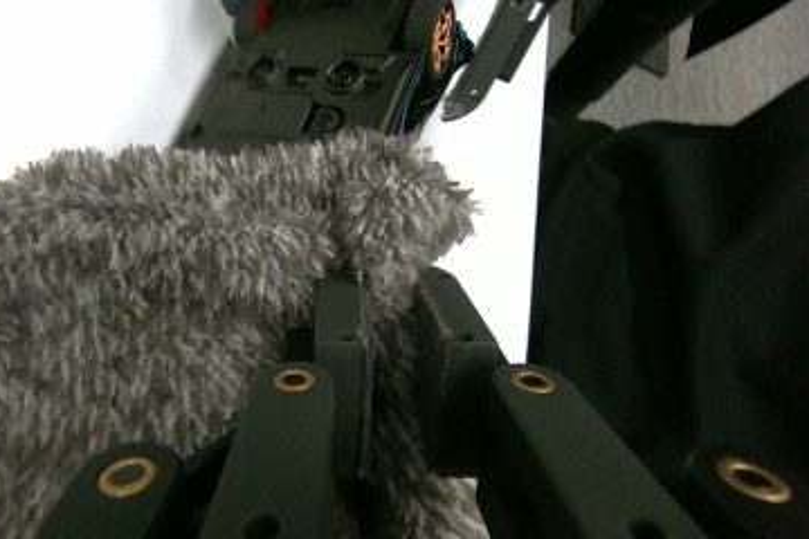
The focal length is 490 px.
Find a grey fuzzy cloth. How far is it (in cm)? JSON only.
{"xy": [122, 268], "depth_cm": 10.7}
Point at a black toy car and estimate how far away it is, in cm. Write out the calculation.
Position in the image: (331, 64)
Endpoints: (212, 75), (450, 75)
Apparent size = 450 − 212 = 238 px
True size ≈ 7.4 cm
Distance from the camera = focal length × true size / apparent size = 490 × 7.4 / 238 = 15.2 cm
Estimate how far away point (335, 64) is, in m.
0.140
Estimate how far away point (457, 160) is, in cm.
19.6
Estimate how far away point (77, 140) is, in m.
0.155
